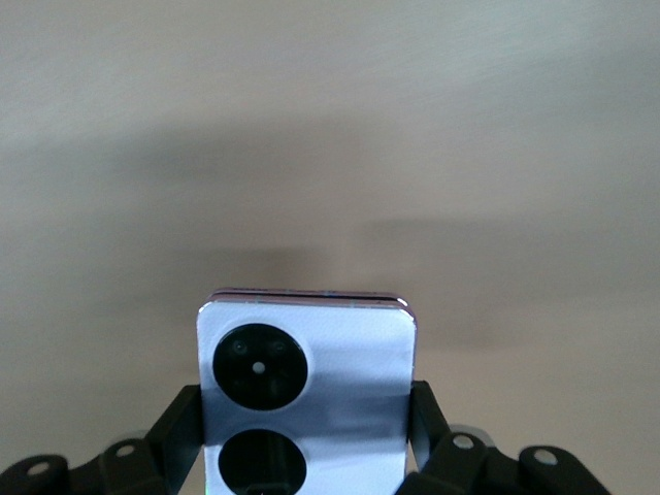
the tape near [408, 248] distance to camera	Not found.
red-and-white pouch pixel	No red-and-white pouch in this image.
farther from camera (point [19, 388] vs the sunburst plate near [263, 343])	No sunburst plate in this image.
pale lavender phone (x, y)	[340, 361]
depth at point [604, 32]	191 millimeters.
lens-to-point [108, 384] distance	274 millimeters.
